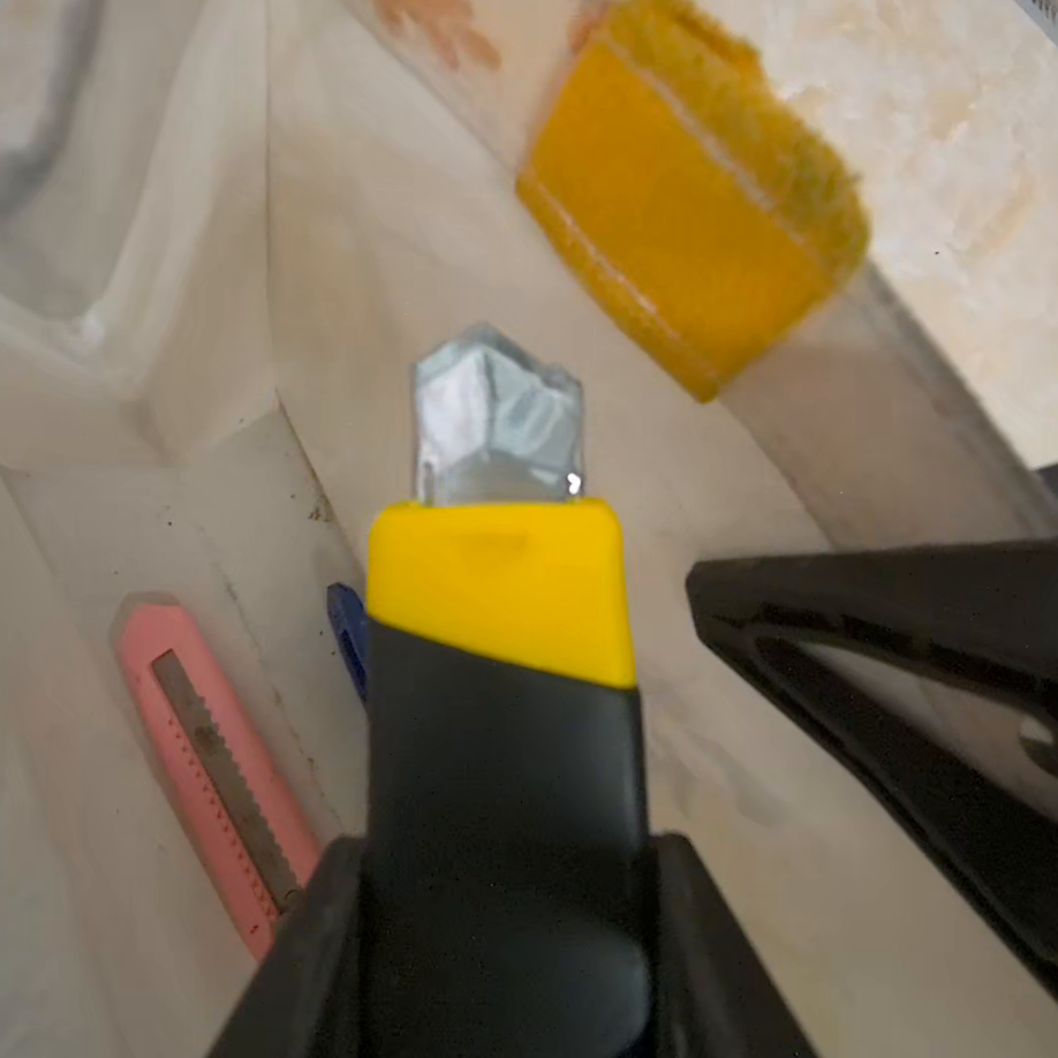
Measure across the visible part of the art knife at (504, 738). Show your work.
Physical size ≈ 2.9 cm
Edge pixels: (371, 737), (641, 740)
Apparent size = √((641 - 371)² + (740 - 737)²) = 270 px
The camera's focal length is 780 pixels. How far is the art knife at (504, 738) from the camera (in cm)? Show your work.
Distance from the camera = focal length × physical size / apparent size = 780 × 2.9 / 270 = 8.4 cm
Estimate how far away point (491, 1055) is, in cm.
7.4
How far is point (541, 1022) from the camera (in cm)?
7.4
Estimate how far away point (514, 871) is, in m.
0.08
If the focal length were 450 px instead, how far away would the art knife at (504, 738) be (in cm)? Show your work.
Distance from the camera = focal length × physical size / apparent size = 450 × 2.9 / 270 = 4.8 cm
